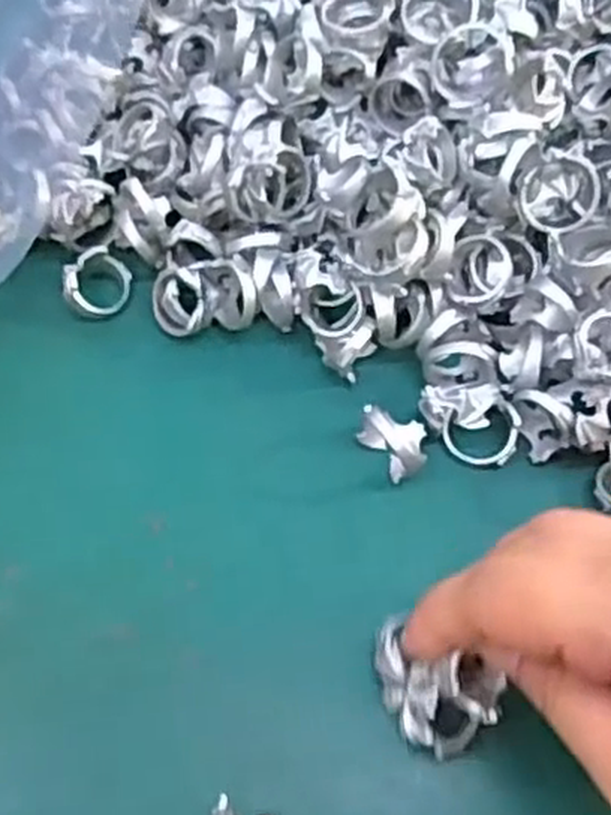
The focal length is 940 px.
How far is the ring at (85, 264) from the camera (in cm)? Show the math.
Opposite edges: (97, 245), (97, 320)
Physical size ~ 2.7 cm
Size in pixels = 320 - 245 = 75 px
Depth = focal length * physical size / size in pixels = 940 * 2.7 / 75 = 33.8 cm
